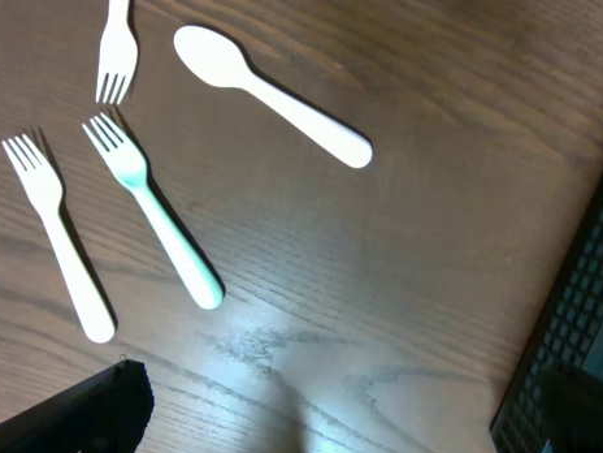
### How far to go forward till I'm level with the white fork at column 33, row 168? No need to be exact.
Something like 23 cm.

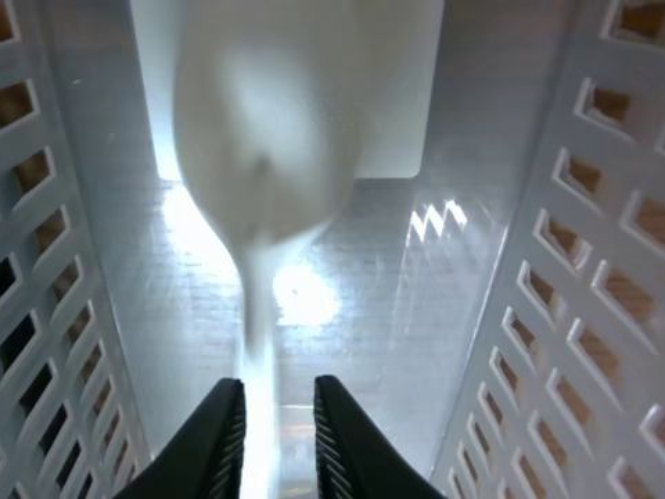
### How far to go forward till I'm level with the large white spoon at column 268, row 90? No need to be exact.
Something like 2 cm.

